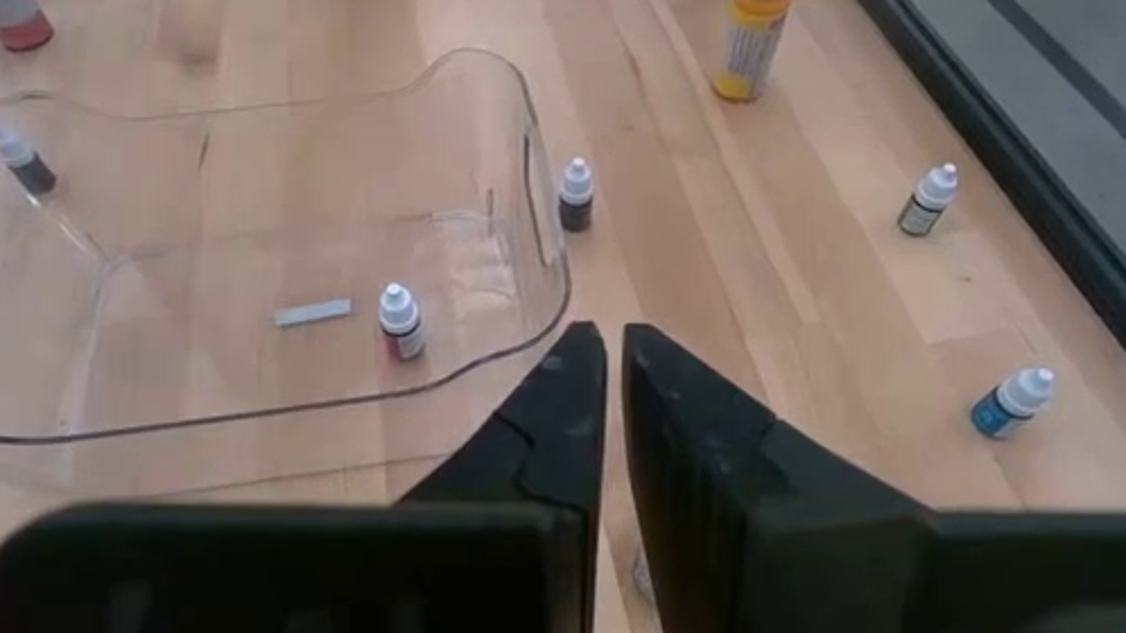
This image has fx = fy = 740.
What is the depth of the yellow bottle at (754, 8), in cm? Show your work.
True span ~ 3.2 cm
Edges: (731, 1), (783, 17)
Span in the image = sqrt((783 - 731)**2 + (17 - 1)**2) = 54 px
Depth = focal length * true span / span in the image = 740 * 3.2 / 54 = 43.9 cm
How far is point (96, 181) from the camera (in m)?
0.435
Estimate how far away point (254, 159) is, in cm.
44.8
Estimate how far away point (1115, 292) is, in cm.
37.5
